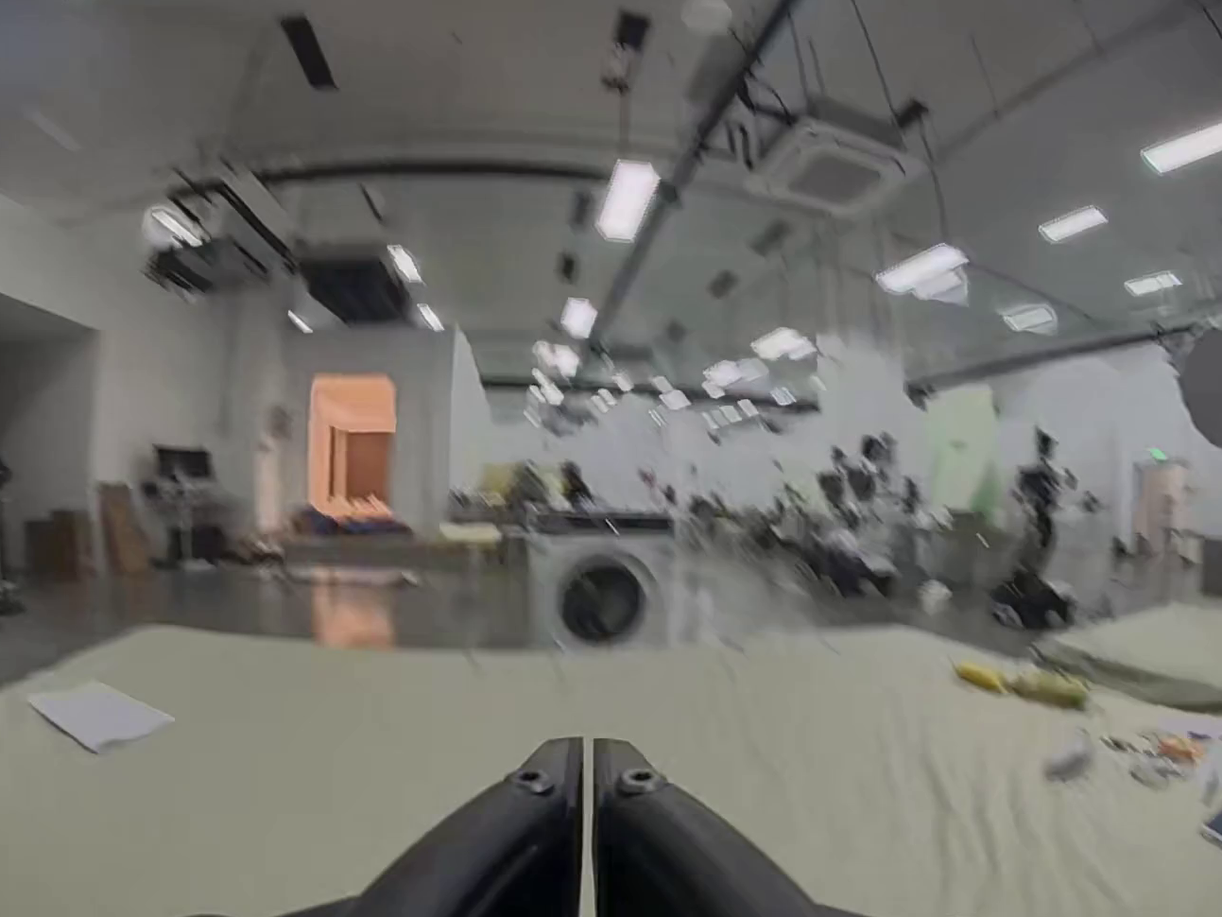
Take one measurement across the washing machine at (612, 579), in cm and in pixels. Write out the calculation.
Real span ≈ 61.1 cm
Endpoints: (528, 582), (676, 577)
Span in pixels = √((676 − 528)² + (582 − 577)²) = 148 px
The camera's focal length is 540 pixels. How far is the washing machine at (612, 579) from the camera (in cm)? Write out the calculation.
Depth = focal length × real span ÷ span in pixels = 540 × 61.1 ÷ 148 = 222.9 cm
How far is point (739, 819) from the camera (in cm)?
51.2
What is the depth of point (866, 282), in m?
6.893
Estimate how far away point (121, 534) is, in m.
3.870
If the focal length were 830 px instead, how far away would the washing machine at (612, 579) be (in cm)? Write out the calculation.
Depth = focal length × real span ÷ span in pixels = 830 × 61.1 ÷ 148 = 342.7 cm
